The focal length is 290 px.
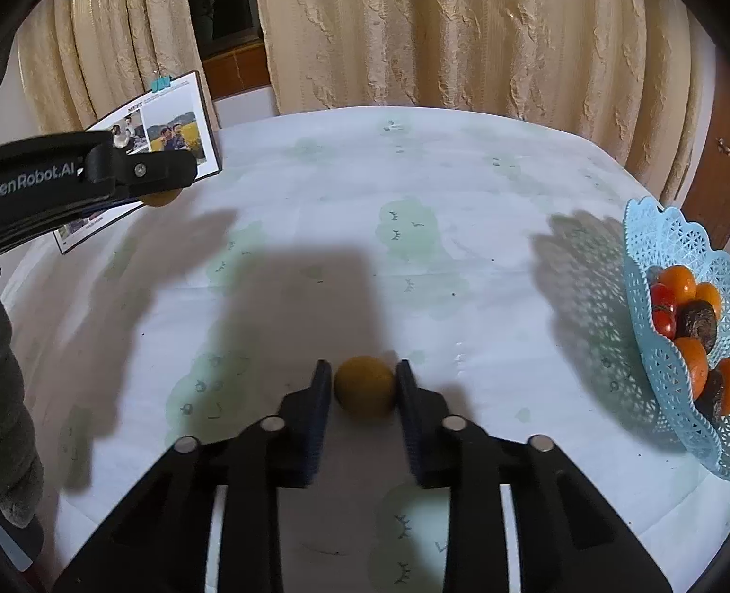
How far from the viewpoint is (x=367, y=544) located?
8.1cm

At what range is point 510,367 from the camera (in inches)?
4.91

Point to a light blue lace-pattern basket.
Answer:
[648,365]

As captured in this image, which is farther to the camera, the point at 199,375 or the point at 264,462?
the point at 199,375

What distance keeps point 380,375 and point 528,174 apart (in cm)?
26.5

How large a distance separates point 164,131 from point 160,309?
246 mm

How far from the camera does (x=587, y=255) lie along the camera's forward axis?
171 mm

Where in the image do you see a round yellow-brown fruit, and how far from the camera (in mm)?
(365, 388), 107 mm

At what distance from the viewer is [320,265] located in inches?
7.03

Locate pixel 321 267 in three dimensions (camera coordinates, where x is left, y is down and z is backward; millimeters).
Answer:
(27, -18, -177)

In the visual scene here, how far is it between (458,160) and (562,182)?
119 mm

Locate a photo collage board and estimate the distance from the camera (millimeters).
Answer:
[175,129], 251 millimeters

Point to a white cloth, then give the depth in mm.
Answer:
[411,214], 206 mm

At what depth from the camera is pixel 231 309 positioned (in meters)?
0.16

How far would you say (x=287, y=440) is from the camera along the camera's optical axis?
2.90 inches

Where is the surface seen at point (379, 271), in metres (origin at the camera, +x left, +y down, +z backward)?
(-0.009, -0.015, -0.172)

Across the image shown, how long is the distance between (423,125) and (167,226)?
12.87 inches

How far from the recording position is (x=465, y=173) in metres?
0.25

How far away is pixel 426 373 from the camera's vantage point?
0.419 feet

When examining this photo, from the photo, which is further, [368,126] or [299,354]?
[368,126]

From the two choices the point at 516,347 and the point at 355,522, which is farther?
the point at 516,347
